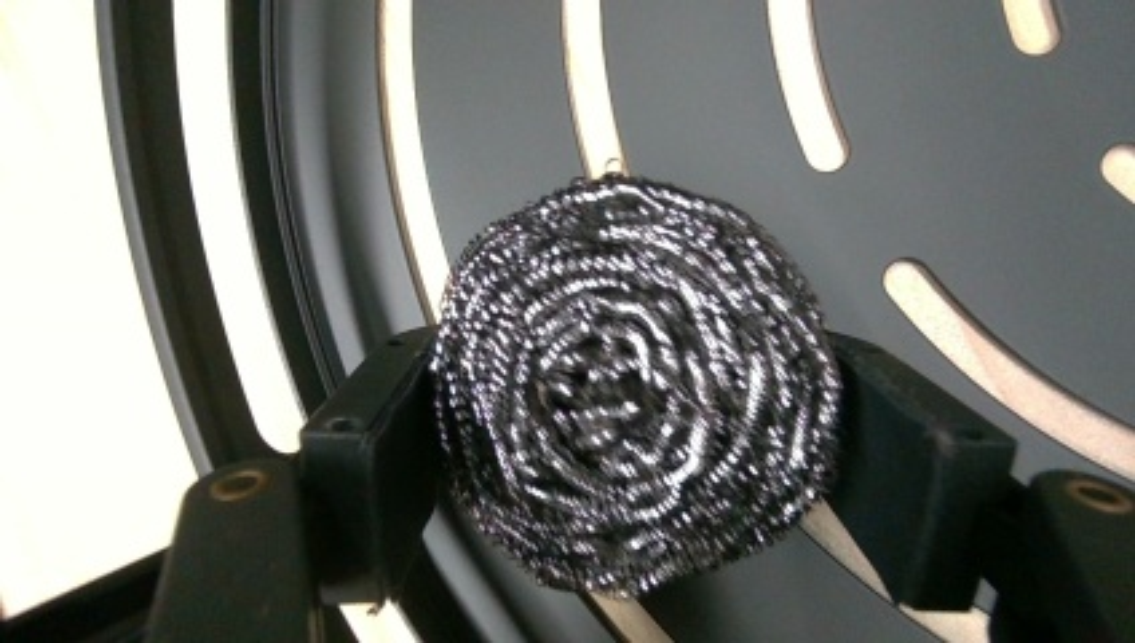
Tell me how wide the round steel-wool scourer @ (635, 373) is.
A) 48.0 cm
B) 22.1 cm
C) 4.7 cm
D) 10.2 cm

C)

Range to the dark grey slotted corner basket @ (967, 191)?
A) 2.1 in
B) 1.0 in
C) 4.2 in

C)

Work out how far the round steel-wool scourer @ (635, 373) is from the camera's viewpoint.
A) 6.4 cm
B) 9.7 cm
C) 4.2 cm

A)

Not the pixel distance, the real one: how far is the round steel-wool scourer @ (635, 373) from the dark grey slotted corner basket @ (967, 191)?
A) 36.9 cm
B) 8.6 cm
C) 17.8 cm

B)

